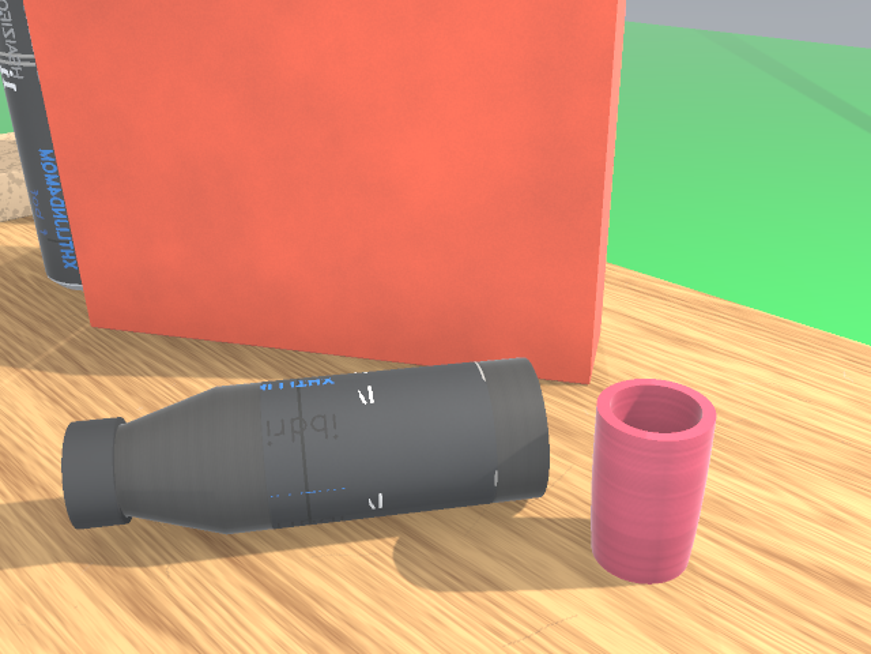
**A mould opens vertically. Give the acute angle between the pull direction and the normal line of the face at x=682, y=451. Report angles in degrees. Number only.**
90

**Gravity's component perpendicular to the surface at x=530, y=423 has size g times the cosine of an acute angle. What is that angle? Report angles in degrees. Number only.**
53

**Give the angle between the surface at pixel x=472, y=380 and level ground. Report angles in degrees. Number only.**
11

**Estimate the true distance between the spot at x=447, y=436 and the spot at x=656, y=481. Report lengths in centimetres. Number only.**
5.7

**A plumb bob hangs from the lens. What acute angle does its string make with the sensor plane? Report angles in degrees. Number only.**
27

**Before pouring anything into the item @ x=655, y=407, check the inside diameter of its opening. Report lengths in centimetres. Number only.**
2.3

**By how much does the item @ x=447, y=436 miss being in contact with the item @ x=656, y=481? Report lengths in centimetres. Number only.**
1.2

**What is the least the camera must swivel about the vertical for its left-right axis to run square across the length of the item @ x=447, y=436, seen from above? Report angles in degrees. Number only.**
81

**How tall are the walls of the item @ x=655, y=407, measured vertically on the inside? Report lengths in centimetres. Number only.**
4.4

